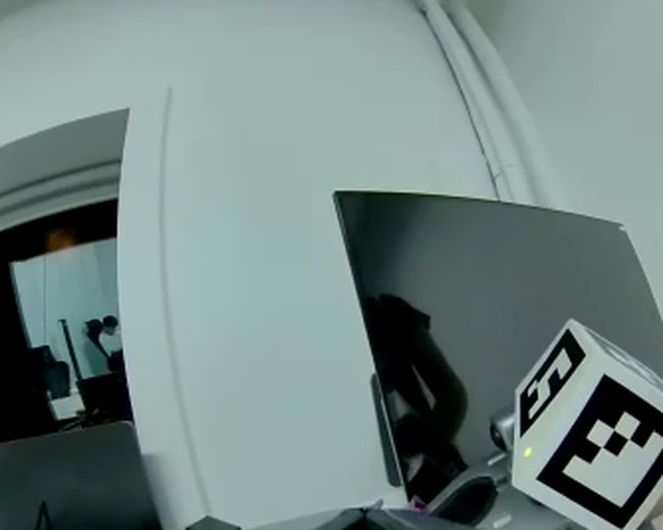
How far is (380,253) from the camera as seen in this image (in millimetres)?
318

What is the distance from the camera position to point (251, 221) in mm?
733

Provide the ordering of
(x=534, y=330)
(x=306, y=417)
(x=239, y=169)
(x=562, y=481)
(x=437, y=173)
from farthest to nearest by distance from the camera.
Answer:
(x=437, y=173) > (x=239, y=169) > (x=306, y=417) > (x=534, y=330) > (x=562, y=481)

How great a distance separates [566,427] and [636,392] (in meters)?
0.031

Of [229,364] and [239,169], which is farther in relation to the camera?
[239,169]

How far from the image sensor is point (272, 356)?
620 mm

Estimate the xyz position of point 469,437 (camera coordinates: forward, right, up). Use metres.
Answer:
(0.230, 0.131, -0.158)

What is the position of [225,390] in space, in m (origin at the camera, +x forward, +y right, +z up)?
(0.570, -0.226, -0.246)

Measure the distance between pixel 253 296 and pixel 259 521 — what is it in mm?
488

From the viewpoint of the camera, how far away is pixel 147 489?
39.5cm

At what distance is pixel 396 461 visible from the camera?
215 millimetres

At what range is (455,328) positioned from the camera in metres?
0.289

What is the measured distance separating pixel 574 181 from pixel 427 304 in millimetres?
1120

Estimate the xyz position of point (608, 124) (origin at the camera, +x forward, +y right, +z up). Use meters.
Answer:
(0.853, 0.962, 0.600)

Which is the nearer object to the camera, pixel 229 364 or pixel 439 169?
pixel 229 364

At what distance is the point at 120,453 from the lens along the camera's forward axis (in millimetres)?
408

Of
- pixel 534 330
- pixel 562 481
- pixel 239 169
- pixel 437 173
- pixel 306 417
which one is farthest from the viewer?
pixel 437 173

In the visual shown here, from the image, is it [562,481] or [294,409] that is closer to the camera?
[562,481]

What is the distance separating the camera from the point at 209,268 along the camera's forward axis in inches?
26.25

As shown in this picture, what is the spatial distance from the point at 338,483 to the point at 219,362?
0.372m

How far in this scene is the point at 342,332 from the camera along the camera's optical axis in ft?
2.215

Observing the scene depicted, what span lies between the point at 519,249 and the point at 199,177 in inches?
28.00

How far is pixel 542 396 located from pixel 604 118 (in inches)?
52.45
